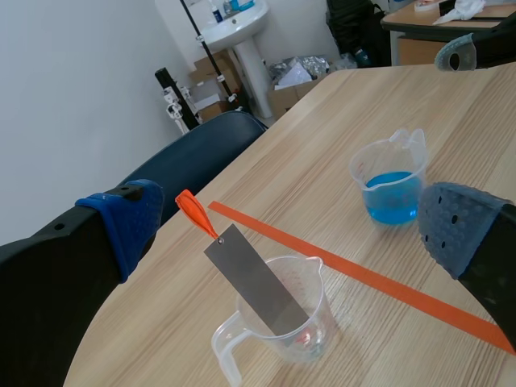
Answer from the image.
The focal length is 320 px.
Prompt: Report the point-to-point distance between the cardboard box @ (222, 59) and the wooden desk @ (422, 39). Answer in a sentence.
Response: They're about 186.4cm apart.

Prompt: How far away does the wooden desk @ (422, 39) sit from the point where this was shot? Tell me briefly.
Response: Estimated at 88.0cm.

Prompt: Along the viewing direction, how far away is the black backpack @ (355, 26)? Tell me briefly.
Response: Roughly 221.1cm from the viewpoint.

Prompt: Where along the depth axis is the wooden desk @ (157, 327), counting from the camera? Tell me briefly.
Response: About 45.8cm.

